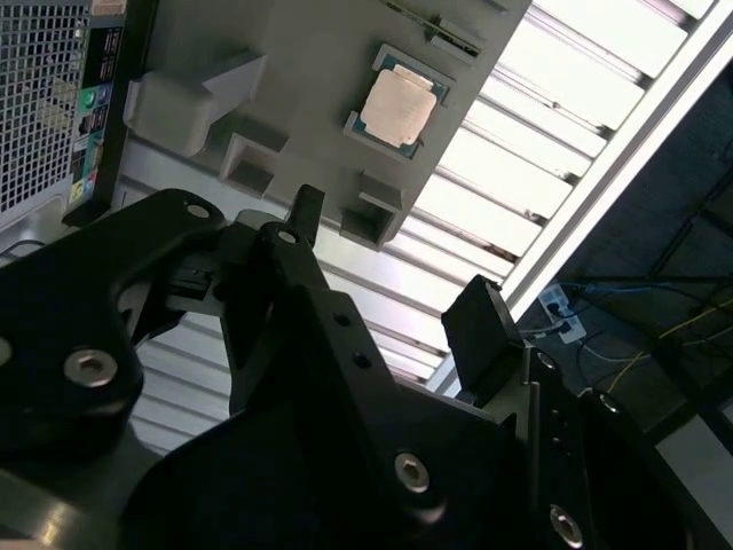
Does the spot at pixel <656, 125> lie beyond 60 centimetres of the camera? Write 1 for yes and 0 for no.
0
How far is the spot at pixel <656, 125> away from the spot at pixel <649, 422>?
169.1 centimetres.
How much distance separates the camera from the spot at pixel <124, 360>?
6.2 centimetres.
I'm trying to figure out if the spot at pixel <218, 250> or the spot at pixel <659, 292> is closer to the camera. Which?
The spot at pixel <218, 250>.
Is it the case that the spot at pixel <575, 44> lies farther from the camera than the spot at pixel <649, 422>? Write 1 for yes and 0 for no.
0
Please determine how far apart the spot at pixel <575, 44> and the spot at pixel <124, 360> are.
34.4 centimetres.
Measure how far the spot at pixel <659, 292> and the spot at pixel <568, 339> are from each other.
29.2 centimetres.
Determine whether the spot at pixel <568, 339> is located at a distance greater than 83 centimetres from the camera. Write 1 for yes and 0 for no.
1
